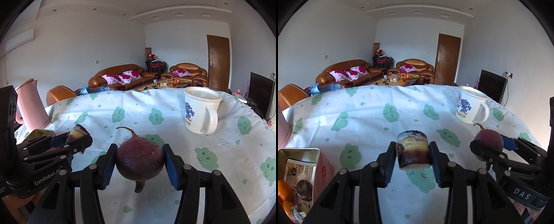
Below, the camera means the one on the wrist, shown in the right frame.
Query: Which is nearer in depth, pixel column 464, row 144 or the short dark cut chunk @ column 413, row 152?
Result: short dark cut chunk @ column 413, row 152
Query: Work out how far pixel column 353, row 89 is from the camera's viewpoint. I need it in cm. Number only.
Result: 28.1
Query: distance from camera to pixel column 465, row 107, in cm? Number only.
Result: 27.8
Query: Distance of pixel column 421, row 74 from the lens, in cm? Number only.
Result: 300.2
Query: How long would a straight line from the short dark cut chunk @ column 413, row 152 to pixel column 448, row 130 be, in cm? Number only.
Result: 18.6
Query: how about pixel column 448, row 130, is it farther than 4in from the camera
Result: yes
